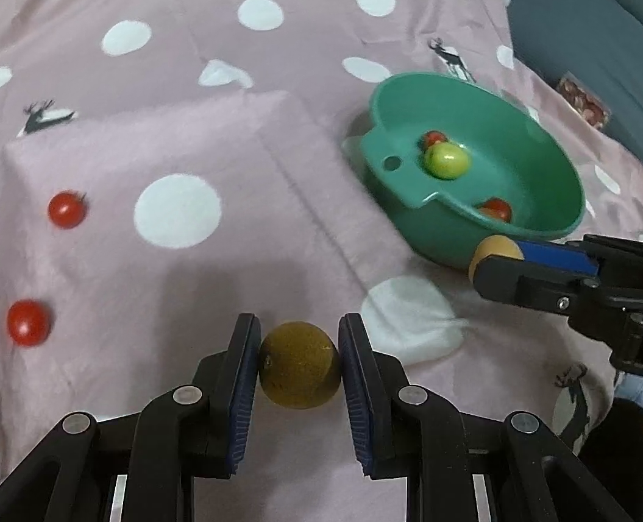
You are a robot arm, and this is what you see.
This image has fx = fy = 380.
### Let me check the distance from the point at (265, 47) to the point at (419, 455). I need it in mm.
~496 millimetres

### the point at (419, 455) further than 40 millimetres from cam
yep

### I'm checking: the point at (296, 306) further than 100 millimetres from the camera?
yep

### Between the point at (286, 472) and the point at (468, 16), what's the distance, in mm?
~725 millimetres

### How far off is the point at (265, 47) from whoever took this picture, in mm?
~434 millimetres

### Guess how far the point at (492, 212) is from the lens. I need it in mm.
~307 millimetres

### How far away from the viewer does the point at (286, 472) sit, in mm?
~163 millimetres

